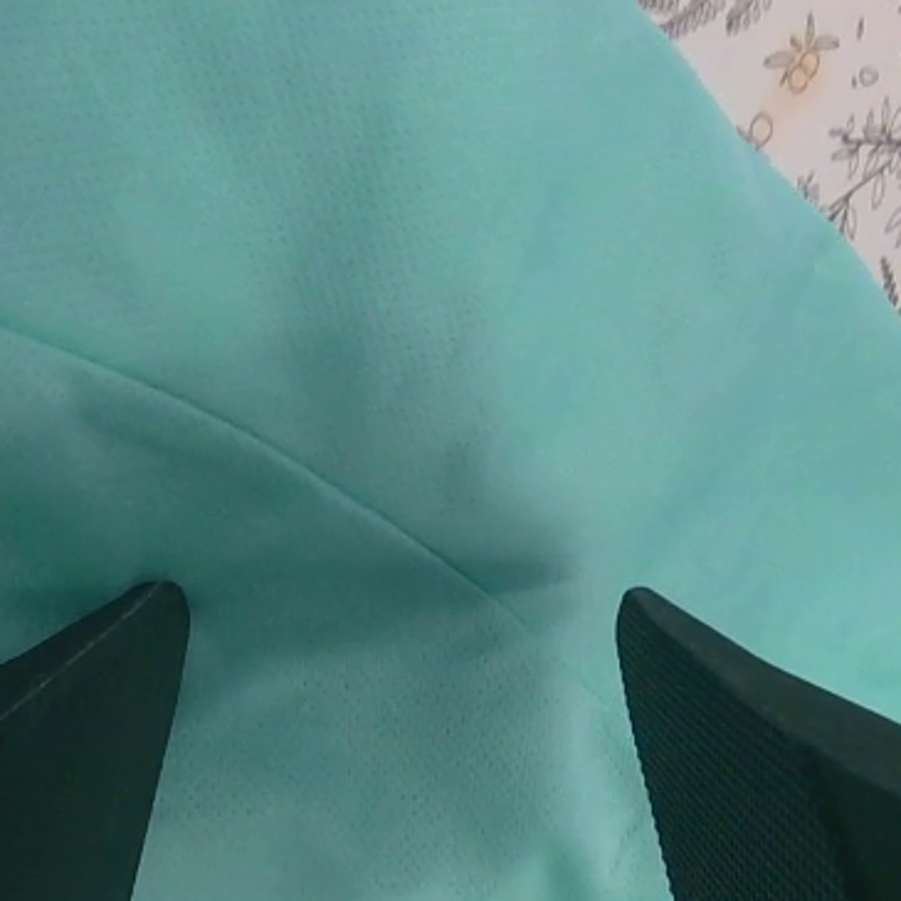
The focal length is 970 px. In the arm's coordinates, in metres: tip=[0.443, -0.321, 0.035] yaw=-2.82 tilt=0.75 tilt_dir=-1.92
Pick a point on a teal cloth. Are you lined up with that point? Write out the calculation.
Teal cloth: at (285, 250)
Spot straight below the gripper: (347, 571)
Gap right in the picture ~ -0.010 m
Gap up in the picture ~ 0.053 m
Picture right, in the arm's axes = (cos(yaw), sin(yaw)) = (cos(-2.82), sin(-2.82)) = (-0.949, -0.316)
Picture up, in the arm's axes = (-sin(yaw), cos(yaw)) = (0.316, -0.949)
Move = gap right * picture right + gap up * picture up = -0.010 * (-0.949, -0.316) + 0.053 * (0.316, -0.949) = (0.026, -0.047) m
Target = tip + move = (0.443, -0.321) + (0.026, -0.047) = (0.469, -0.368) m
Distance to move = sqrt(0.026**2 + (-0.047)**2) = 0.054 m
Lined up (within 0.02 m)? 0.054 >= 0.02, so no
